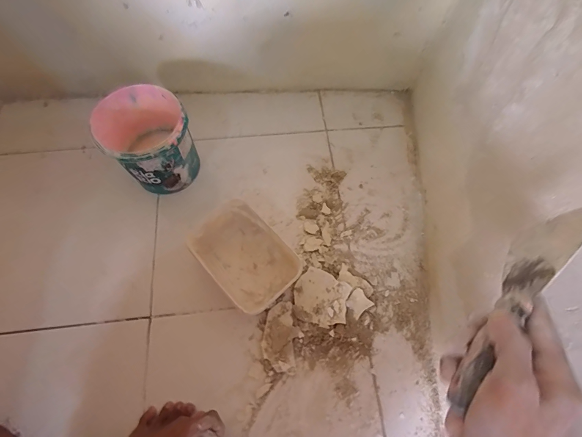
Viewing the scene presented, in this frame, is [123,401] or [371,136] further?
[371,136]

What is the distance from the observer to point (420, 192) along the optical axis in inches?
26.60

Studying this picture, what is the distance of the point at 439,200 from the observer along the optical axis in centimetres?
59.8

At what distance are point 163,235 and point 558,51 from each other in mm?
689

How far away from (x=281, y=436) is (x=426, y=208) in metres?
0.522

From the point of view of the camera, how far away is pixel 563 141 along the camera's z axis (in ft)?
1.052

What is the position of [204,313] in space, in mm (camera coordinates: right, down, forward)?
(-165, 183, 567)

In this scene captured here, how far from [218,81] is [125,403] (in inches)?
28.41

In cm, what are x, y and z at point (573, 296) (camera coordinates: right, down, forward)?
(28.1, 7.8, 29.3)

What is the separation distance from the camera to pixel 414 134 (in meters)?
0.745

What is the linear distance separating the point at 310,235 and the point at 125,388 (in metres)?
0.441

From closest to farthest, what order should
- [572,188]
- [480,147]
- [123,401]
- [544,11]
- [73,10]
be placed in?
[572,188]
[544,11]
[480,147]
[123,401]
[73,10]

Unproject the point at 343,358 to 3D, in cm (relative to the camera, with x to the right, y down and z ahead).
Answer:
(9.7, 25.7, 54.1)

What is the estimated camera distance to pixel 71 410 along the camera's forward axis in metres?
0.510

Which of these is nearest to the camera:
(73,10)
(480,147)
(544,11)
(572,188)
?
(572,188)

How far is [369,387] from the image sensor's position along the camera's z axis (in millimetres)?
527

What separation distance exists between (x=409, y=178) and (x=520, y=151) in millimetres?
312

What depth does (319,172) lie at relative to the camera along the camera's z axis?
0.691 metres

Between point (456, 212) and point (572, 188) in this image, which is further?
point (456, 212)

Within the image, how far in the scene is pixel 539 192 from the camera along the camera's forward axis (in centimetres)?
34.4

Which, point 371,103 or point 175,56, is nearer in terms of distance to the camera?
point 175,56

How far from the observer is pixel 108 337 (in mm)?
550

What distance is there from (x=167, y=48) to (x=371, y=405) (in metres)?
0.834
